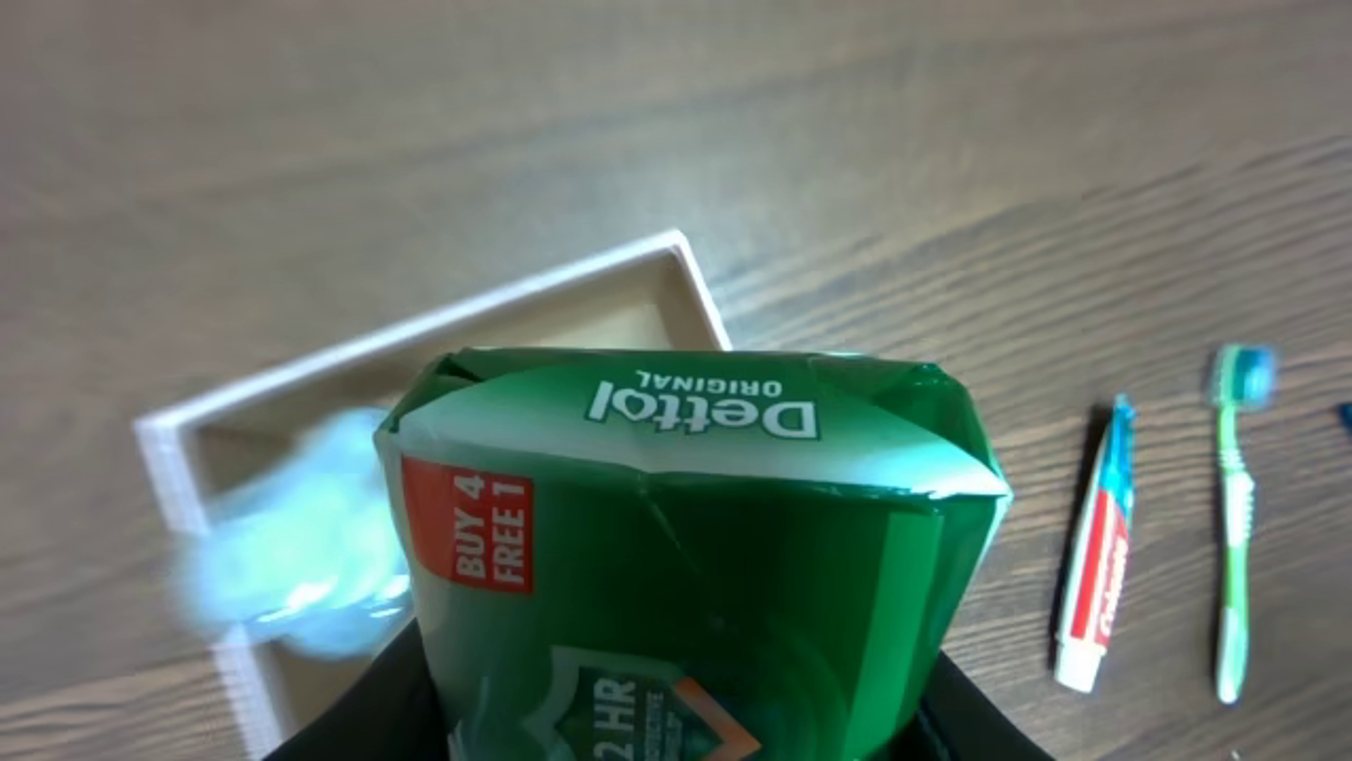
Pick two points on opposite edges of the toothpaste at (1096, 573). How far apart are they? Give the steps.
Real span ≈ 14.5 cm
Edge pixels: (1073, 687), (1130, 406)
Span in pixels = √((1130 − 1073)² + (687 − 406)²) = 287 px
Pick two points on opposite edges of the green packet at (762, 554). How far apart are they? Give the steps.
Real span ≈ 5.0 cm
Edge pixels: (408, 554), (981, 554)
Span in pixels = 981 − 408 = 573 px
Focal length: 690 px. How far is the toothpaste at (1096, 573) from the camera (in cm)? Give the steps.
Depth = focal length × real span ÷ span in pixels = 690 × 14.5 ÷ 287 = 34.9 cm
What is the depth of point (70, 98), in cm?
32.3
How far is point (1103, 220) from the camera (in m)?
0.380
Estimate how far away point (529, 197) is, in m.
0.344
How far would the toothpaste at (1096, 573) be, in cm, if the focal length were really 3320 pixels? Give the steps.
Depth = focal length × real span ÷ span in pixels = 3320 × 14.5 ÷ 287 = 167.7 cm
